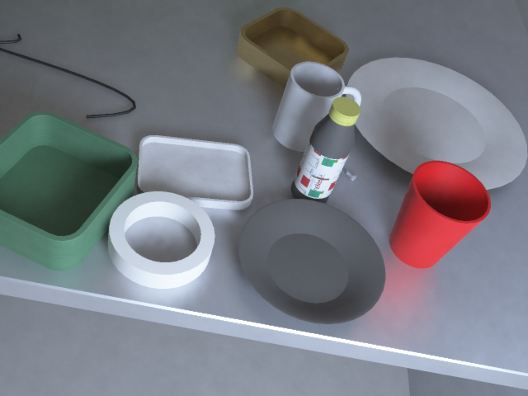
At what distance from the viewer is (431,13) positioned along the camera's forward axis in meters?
1.114

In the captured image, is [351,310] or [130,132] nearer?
[351,310]

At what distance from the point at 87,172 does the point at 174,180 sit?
94 millimetres

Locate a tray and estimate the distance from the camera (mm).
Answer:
[59, 189], 676 mm

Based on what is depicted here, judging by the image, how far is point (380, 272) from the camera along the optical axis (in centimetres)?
68.1

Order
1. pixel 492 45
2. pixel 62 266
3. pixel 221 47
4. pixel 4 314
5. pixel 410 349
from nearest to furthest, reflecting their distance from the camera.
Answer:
pixel 62 266, pixel 410 349, pixel 221 47, pixel 492 45, pixel 4 314

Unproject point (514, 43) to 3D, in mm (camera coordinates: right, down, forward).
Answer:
(427, -264, 1114)

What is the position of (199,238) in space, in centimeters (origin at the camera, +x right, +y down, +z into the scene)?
(-6.6, 4.1, 66.4)

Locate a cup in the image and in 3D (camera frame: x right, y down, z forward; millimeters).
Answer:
(430, 228), at (170, 32, 667)

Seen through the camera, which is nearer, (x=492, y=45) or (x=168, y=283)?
(x=168, y=283)

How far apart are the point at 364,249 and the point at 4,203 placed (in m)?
0.373

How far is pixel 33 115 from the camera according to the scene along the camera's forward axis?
26.53 inches

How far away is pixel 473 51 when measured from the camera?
3.490 feet

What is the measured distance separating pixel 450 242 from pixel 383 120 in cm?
25.2

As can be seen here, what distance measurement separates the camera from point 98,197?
2.235 ft

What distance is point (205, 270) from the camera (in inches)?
25.85

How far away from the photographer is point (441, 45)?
105.2 cm

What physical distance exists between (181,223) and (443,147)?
0.386 m

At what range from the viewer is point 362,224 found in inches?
29.50
